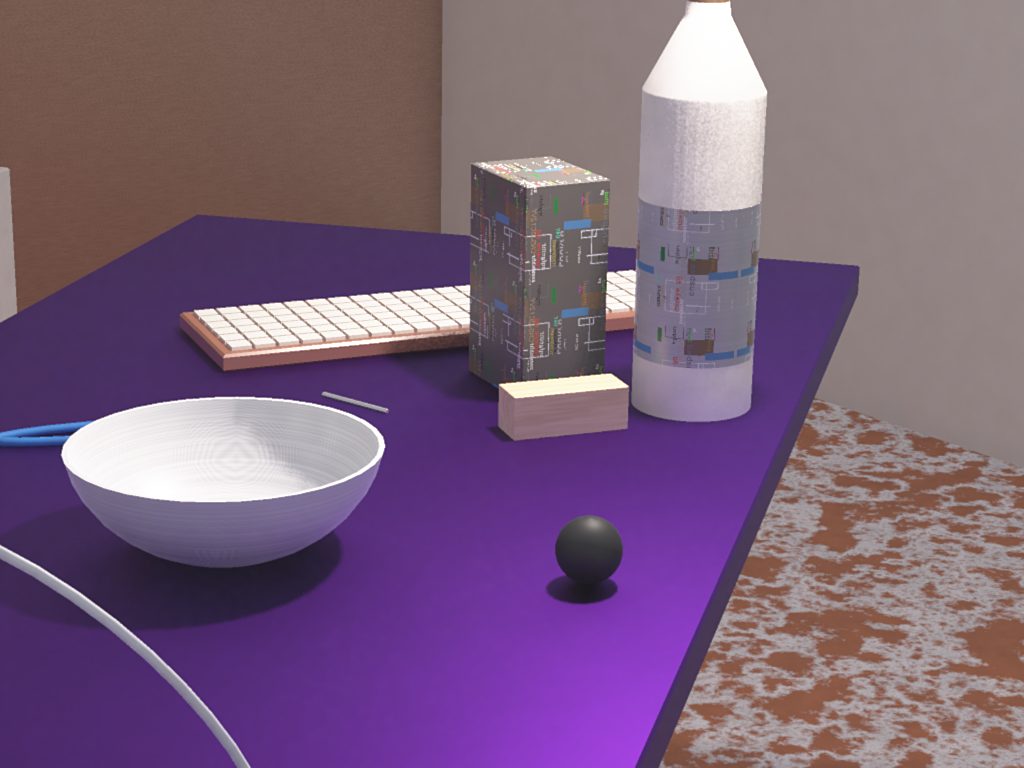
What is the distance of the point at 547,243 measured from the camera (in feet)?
5.092

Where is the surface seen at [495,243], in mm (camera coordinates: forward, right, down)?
(1588, -12, -104)

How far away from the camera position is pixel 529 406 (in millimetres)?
1497

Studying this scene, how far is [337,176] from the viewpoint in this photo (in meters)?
5.163

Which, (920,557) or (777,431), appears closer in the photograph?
(777,431)

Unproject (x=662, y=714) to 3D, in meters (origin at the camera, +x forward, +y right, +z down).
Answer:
(1.099, 0.077, 0.169)

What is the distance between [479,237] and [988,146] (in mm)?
2596

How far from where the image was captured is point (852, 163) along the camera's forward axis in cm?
429.0

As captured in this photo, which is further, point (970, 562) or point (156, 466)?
point (970, 562)

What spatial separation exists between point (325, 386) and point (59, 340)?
0.813 ft

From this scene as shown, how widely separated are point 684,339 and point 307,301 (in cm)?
38.5

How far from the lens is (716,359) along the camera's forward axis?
153.7cm

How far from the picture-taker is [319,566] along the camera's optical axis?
4.187 ft

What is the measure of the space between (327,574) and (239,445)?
0.496 ft

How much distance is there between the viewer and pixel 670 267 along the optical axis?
1521 mm

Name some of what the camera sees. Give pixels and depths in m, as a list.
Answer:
- block [563,407]: 1.507 m
- box [537,270]: 1.554 m

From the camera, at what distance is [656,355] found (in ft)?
5.070

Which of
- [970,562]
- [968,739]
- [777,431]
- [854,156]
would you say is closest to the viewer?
[777,431]
